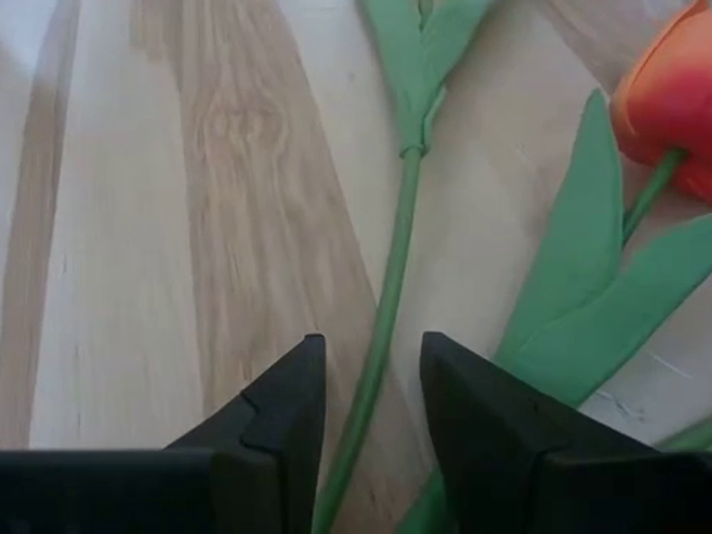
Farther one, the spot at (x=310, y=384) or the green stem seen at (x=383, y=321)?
the green stem seen at (x=383, y=321)

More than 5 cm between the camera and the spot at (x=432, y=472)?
yep

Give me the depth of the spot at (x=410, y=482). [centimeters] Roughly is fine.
10 cm

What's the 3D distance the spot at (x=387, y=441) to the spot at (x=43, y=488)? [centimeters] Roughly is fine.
8 cm

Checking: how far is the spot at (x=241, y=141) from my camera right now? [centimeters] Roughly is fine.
14 cm

